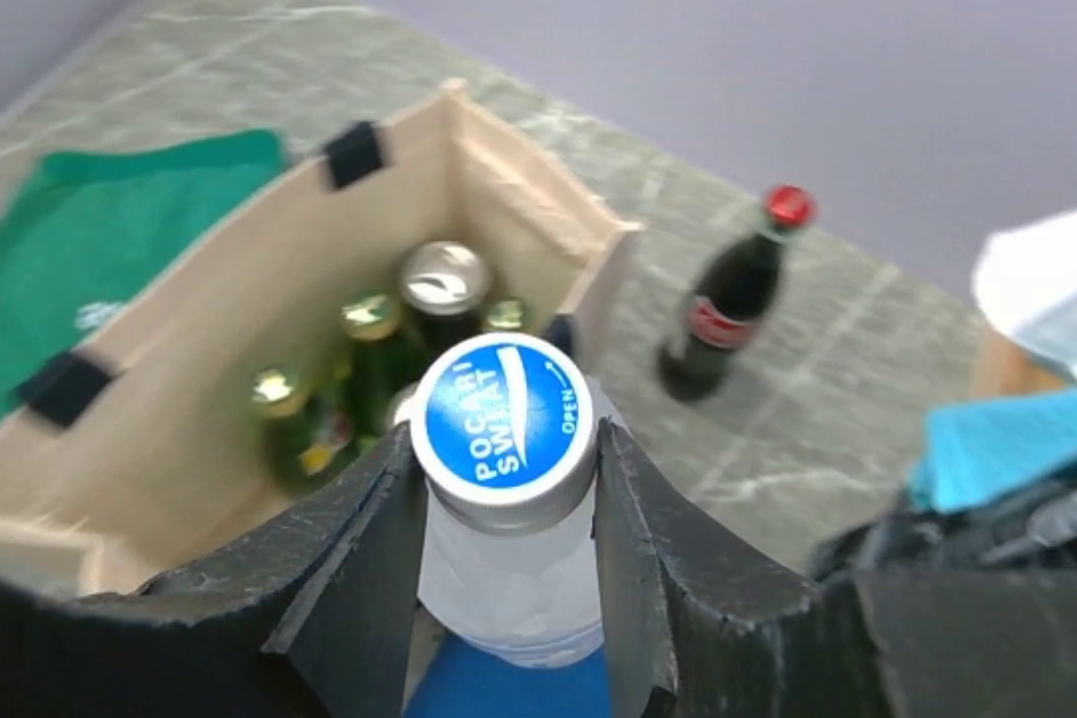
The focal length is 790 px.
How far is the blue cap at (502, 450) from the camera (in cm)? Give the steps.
Physical size: about 3.2 cm
Edge pixels: (502, 334), (502, 531)
Size in the image = 531 - 334 = 197 px
Distance from the camera = focal length * physical size / size in the image = 790 * 3.2 / 197 = 12.8 cm
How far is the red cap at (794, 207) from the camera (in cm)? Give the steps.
Physical size: about 2.7 cm
Edge pixels: (769, 195), (812, 217)
Size in the image = sqrt((812 - 769)^2 + (217 - 195)^2) = 48 px
Distance from the camera = focal length * physical size / size in the image = 790 * 2.7 / 48 = 44.4 cm
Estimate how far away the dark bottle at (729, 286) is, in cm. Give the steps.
Physical size: about 5.0 cm
Edge pixels: (704, 270), (767, 312)
Size in the image = sqrt((767 - 704)^2 + (312 - 270)^2) = 76 px
Distance from the camera = focal length * physical size / size in the image = 790 * 5.0 / 76 = 52.0 cm
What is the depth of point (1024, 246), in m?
0.390
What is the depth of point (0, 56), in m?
0.736
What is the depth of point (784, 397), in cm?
66.8
